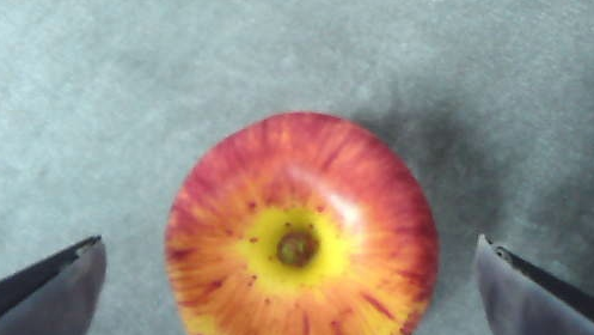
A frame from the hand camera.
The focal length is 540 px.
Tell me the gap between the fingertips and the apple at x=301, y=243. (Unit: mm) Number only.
17
